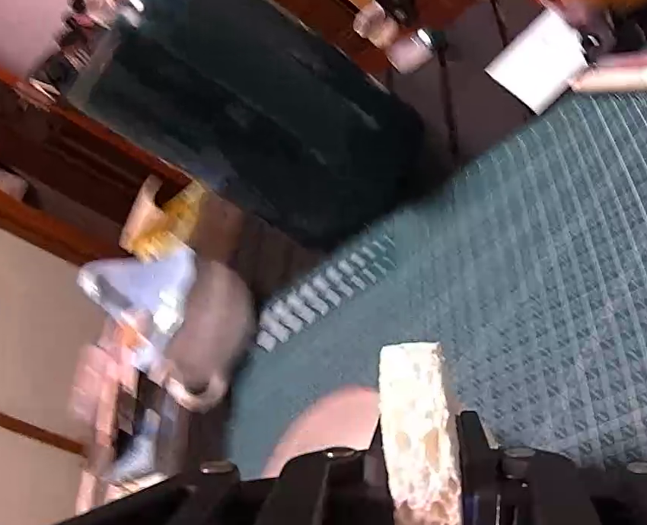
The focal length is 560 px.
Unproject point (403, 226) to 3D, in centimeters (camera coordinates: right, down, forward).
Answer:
(5.3, -2.4, 37.3)

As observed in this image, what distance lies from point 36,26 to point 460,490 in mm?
2795

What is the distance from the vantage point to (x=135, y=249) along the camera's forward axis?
1.964ft

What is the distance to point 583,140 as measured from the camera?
0.28 meters

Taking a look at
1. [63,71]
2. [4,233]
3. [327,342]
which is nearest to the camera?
[327,342]

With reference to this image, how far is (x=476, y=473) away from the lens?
93 millimetres

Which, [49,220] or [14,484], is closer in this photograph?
[14,484]

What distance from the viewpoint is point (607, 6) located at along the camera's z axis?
267mm

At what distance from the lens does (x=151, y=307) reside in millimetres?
436

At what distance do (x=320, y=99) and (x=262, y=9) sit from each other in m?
0.07

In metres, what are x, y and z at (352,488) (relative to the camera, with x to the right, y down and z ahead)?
(0.004, 0.040, 0.095)

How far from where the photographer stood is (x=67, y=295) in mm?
1956

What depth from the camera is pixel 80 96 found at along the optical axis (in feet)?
1.15

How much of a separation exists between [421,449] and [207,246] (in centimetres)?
50.0

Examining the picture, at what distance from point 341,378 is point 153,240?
31.1 cm

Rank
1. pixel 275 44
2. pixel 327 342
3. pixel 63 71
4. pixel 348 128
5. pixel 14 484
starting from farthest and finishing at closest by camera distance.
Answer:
pixel 63 71 → pixel 14 484 → pixel 327 342 → pixel 348 128 → pixel 275 44

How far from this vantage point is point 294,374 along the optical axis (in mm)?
398

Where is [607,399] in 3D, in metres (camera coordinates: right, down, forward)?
(0.113, 0.055, 0.203)

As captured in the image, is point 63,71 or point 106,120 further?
point 63,71

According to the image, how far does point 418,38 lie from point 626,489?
460 mm

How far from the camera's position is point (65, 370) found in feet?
5.94

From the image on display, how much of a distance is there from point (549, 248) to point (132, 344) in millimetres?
337
